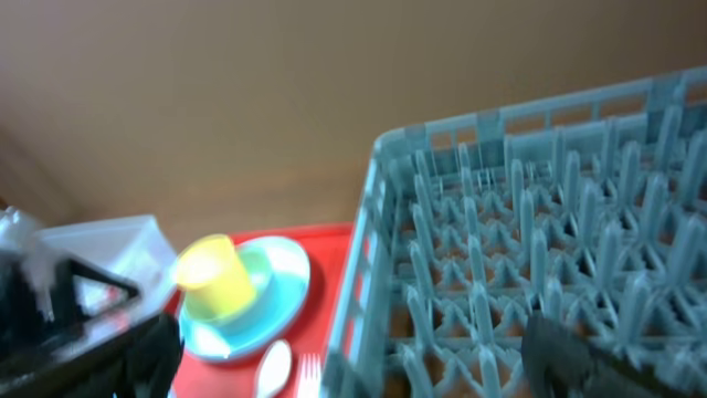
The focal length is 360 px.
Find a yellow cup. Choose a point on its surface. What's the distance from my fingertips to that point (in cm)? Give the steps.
Where the fingertips would meet: pixel (349, 329), depth ≈ 9.5 cm
Yellow cup: pixel (217, 286), depth ≈ 39.9 cm
Ahead = object depth − fingertip depth = 39.9 − 9.5 = 30.4 cm
Right of the fingertips ≈ -14.8 cm
Down from the fingertips ≈ 6.5 cm
Straight-line distance = √(ahead² + right² + down²) = √(30.4² + (-14.8)² + 6.5²) = 34.4 cm
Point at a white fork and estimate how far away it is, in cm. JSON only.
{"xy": [310, 366], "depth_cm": 36.4}
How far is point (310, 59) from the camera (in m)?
0.589
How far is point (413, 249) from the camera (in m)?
0.336
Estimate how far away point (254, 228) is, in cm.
61.6
